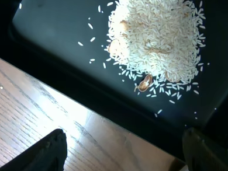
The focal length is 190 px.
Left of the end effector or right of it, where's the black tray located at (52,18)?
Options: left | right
left
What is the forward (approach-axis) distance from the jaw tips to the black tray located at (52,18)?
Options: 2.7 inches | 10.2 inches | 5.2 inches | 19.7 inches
5.2 inches
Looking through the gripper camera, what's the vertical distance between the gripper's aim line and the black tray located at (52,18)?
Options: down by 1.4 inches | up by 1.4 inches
up by 1.4 inches
